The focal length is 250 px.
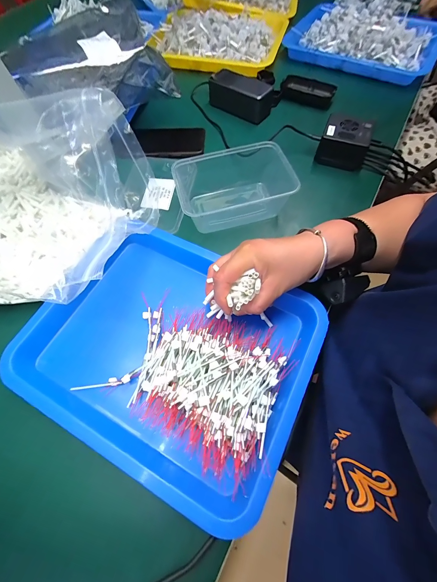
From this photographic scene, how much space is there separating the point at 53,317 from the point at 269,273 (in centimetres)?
28.9

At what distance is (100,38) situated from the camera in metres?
0.39

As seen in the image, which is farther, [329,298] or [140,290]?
[140,290]

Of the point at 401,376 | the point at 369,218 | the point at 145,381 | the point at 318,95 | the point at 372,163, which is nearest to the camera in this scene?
the point at 401,376

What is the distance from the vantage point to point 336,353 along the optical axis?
31.1 cm

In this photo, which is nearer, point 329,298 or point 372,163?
point 329,298

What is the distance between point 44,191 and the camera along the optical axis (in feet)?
1.29

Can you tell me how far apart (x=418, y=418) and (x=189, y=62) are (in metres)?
0.79

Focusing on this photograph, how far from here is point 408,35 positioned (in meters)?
0.56

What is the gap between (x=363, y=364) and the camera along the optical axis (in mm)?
265

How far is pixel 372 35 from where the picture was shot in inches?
22.12

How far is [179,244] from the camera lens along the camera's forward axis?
14.14 inches

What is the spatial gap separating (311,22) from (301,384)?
84.3cm

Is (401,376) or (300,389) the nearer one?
(401,376)

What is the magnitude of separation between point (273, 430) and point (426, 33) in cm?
90.1

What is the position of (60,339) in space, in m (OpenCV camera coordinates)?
(-0.214, 0.065, 0.337)

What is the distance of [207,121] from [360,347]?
0.52 metres

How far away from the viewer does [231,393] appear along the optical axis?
10.54 inches

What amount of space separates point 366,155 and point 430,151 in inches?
21.06

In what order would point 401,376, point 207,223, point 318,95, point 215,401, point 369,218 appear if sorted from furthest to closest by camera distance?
1. point 318,95
2. point 207,223
3. point 369,218
4. point 215,401
5. point 401,376

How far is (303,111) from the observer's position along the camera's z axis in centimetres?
54.7

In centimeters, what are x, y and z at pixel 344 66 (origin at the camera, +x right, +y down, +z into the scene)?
(28.5, -50.9, 57.4)

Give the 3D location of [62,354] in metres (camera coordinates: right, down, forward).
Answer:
(-0.205, 0.084, 0.327)
